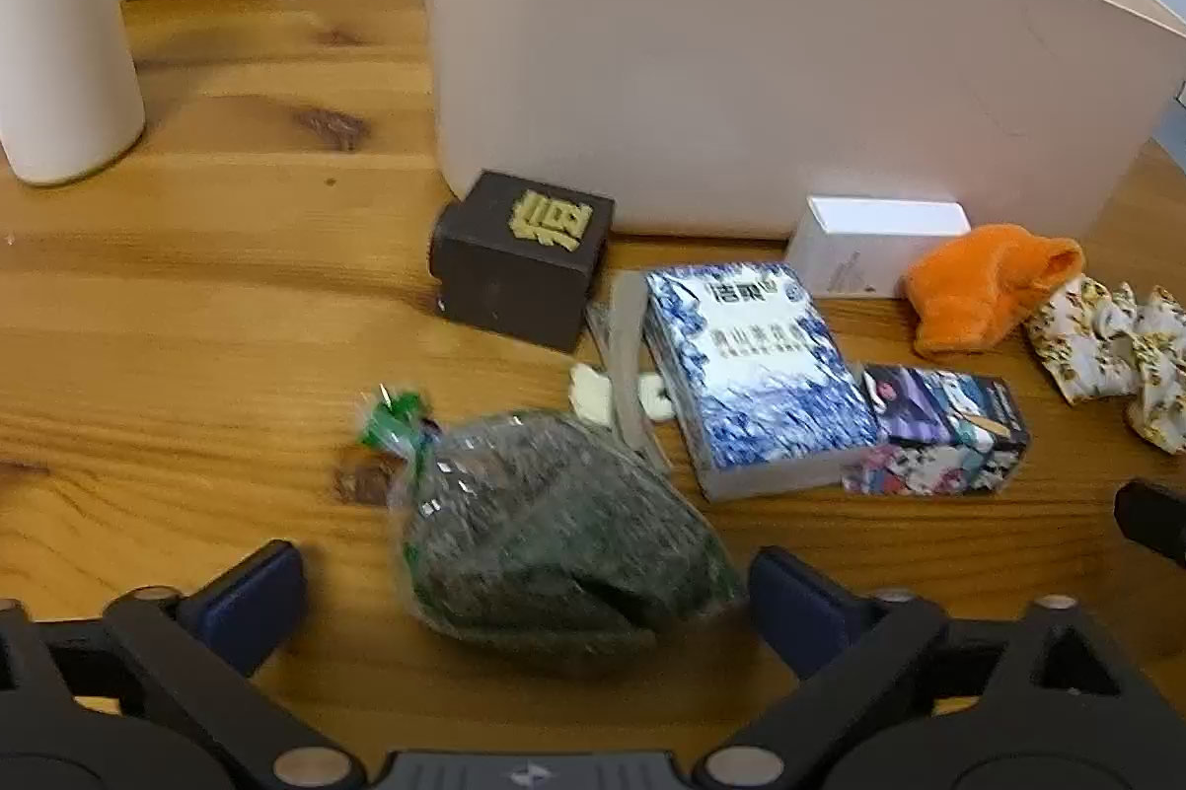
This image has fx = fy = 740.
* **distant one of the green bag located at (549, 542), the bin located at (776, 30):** The bin.
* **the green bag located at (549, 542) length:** 8 cm.
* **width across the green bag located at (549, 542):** 5 cm.
